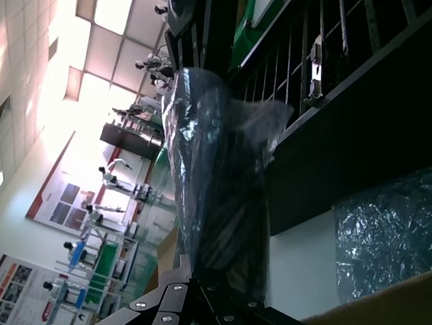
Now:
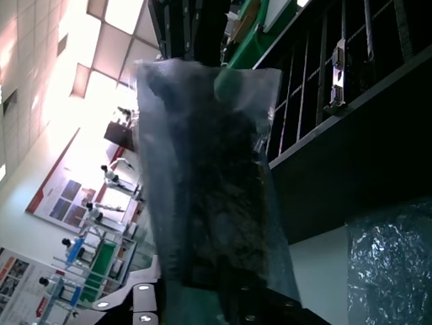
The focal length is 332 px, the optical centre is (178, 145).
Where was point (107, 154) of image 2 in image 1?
[104, 155]
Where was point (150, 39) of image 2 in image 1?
[141, 39]
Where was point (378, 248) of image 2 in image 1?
[361, 226]
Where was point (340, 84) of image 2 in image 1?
[318, 78]
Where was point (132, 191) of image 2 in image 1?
[131, 191]
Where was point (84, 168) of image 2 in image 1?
[82, 171]
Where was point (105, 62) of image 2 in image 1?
[97, 64]
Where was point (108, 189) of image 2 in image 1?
[107, 190]
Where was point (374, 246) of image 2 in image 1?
[357, 224]
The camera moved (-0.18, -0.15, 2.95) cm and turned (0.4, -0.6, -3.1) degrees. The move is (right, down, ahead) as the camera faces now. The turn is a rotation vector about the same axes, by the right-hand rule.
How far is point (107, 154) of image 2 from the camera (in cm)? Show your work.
In image 1: (104, 155)
Lens distortion: small
Corrected for the turn = (104, 155) rotated by (-0.4, 0.6, 3.1) degrees = (107, 153)
Shift in y = 153 - 154 = -1 px, too small to triangulate
Depth ≈ 857.3 cm
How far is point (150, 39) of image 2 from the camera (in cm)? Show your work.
In image 1: (141, 39)
Lens distortion: small
Corrected for the turn = (141, 39) rotated by (-0.4, 0.6, 3.1) degrees = (150, 40)
Shift in y = 40 - 39 = 1 px, too small to triangulate
Depth ≈ 796.9 cm
